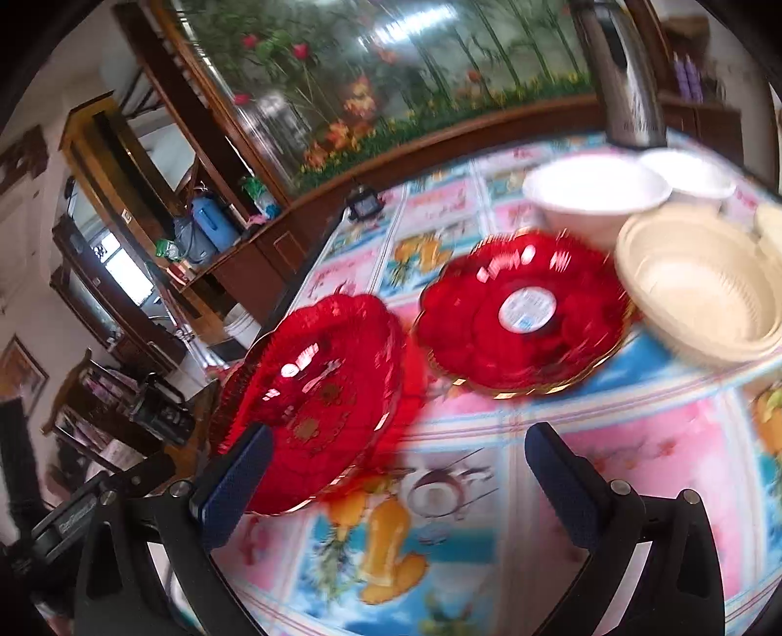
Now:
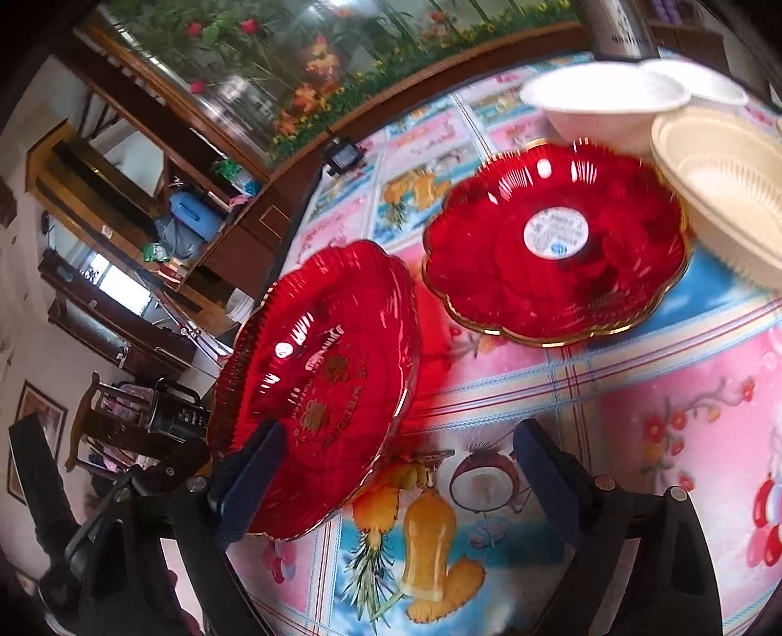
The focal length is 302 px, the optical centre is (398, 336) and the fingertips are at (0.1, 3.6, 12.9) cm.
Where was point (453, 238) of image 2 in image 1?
[443, 304]
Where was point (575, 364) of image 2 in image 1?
[520, 414]
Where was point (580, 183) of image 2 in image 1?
[556, 270]
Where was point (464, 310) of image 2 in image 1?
[442, 362]
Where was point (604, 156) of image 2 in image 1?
[580, 248]
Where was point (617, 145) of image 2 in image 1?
[593, 239]
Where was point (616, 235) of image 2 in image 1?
[575, 317]
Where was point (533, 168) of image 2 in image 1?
[520, 252]
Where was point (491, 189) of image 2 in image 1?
[482, 267]
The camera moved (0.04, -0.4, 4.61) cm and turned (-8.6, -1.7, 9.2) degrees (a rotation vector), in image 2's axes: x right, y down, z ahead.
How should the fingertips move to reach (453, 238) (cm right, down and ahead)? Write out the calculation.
Same point in image 1: (443, 304)
Lens distortion: too large to triangulate
Estimated depth ≈ 17.9 cm
Right of the camera ≈ 3.4 cm
Down from the camera ≈ -6.1 cm
Offset = (right, down, depth) − fingertips = (3.4, -6.1, 17.9) − (0.1, 3.6, 12.9) = (3.3, -9.7, 5.0) cm
Between the fingers? no
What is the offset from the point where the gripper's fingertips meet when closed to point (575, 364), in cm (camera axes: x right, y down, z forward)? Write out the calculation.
Same point in image 1: (520, 414)
Lens distortion: too large to triangulate
Estimated depth ≈ 12.3 cm
Right of the camera ≈ 8.2 cm
Down from the camera ≈ 1.3 cm
Offset = (right, down, depth) − fingertips = (8.2, 1.3, 12.3) − (0.1, 3.6, 12.9) = (8.1, -2.3, -0.6) cm
Between the fingers? no
